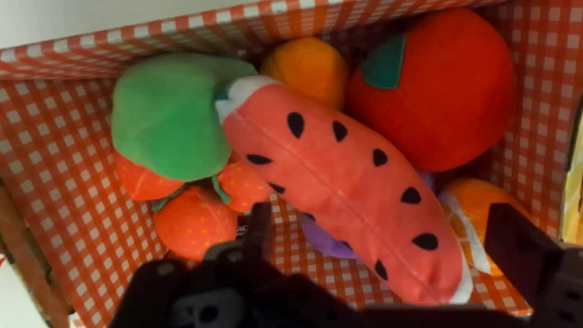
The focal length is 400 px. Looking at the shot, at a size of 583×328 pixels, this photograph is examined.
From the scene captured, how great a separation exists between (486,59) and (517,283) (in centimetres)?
9.6

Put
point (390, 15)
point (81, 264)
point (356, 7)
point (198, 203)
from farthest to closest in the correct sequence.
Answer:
point (198, 203), point (81, 264), point (390, 15), point (356, 7)

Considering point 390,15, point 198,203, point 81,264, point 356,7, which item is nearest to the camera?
point 356,7

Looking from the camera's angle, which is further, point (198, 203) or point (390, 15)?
point (198, 203)

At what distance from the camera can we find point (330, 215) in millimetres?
172

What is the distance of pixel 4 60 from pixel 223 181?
11.3 centimetres

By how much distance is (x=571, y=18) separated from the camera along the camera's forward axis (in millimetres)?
162

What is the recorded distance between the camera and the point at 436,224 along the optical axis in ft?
0.533

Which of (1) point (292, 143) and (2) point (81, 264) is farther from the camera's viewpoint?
(2) point (81, 264)

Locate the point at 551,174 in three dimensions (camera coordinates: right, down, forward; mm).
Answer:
(127, 5, 193)

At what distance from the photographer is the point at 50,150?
0.201 meters

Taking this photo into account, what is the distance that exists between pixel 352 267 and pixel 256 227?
142mm

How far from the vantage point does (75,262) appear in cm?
20.9

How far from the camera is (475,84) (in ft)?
0.571

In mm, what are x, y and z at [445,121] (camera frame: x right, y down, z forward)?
(70, -19, 179)

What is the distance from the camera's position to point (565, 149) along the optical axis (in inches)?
7.12

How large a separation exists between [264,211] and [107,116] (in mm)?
141

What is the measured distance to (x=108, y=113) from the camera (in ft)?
0.780

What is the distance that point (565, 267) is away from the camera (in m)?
0.105

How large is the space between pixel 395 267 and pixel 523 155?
0.104m

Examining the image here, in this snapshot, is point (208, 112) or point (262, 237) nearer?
point (262, 237)

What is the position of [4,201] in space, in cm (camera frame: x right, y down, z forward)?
(-12.2, 1.6, 17.2)

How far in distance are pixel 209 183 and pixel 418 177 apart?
131mm
